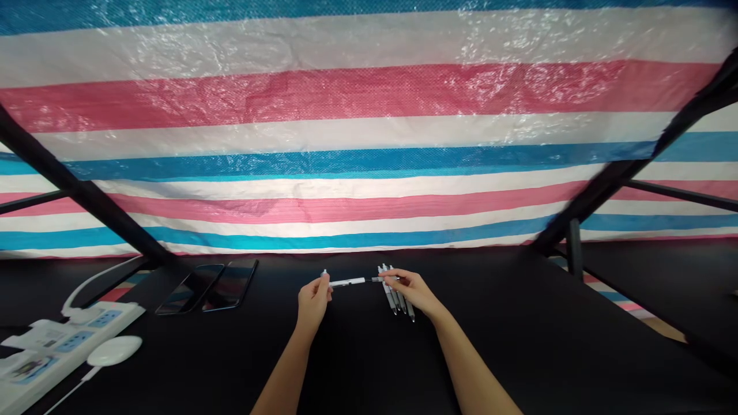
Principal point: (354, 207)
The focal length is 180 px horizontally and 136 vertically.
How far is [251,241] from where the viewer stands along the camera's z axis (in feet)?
1.538

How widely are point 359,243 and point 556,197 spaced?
518 mm

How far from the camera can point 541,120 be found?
28.2 centimetres

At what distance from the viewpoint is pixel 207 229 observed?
1.437ft

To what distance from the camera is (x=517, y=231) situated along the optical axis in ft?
1.697

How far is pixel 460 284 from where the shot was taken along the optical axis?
0.665 m

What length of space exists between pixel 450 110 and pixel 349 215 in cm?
29.0

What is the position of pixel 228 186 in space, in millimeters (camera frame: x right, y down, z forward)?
(-259, -58, 374)

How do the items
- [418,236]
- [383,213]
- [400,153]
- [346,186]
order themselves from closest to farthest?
[400,153]
[346,186]
[383,213]
[418,236]

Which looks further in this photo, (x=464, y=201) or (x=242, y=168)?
(x=464, y=201)

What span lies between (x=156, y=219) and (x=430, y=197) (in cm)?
64.8

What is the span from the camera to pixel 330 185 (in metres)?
0.358

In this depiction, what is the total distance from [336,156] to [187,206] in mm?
348

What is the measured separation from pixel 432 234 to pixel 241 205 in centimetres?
45.3

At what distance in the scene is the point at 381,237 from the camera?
462 mm

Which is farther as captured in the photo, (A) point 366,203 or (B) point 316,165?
(A) point 366,203

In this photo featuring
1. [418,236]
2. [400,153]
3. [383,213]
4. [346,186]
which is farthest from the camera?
[418,236]

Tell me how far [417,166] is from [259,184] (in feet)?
1.005

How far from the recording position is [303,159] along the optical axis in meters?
0.303

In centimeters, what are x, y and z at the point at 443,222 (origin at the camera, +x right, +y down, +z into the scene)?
(21.4, 4.7, 43.5)

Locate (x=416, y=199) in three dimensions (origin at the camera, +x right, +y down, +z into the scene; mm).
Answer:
(130, -23, 380)

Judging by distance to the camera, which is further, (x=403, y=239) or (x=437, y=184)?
(x=403, y=239)

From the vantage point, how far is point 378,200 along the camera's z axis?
14.76 inches
